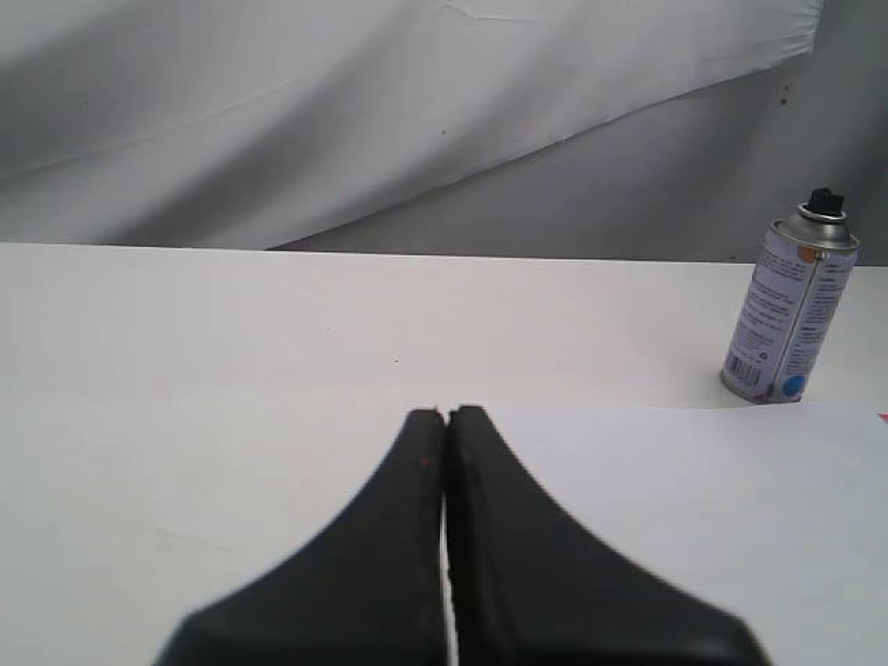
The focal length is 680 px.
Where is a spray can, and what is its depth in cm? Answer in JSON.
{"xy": [792, 304], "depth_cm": 49.1}
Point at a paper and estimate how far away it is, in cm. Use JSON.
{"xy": [693, 500], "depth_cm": 42.5}
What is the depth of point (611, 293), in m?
0.71
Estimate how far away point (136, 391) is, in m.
0.47
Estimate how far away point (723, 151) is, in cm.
112.1
